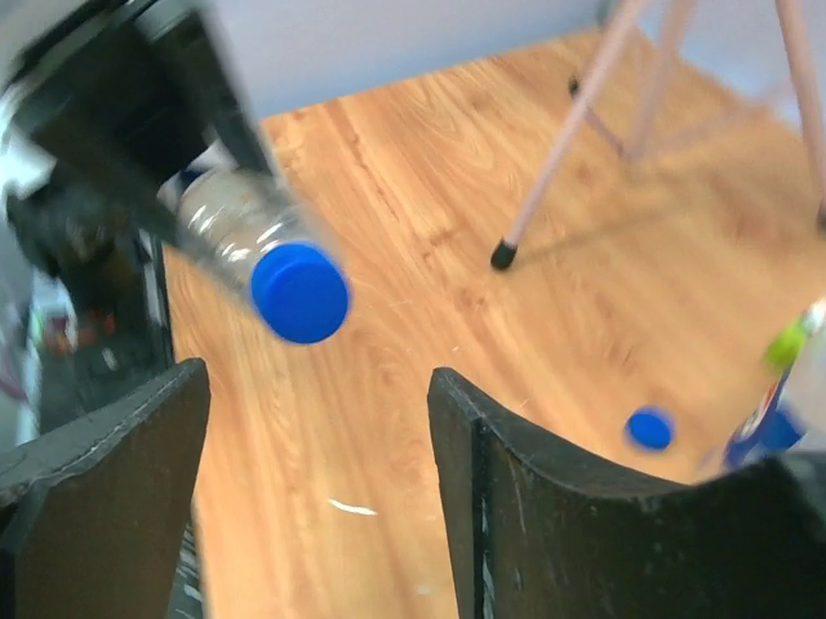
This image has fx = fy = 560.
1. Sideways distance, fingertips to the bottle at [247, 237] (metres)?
0.027 metres left.
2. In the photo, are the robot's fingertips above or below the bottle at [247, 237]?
Below.
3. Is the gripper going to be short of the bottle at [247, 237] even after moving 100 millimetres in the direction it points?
No.
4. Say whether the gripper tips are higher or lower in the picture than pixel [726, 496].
Higher.
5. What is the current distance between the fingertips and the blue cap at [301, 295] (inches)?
1.3 inches.
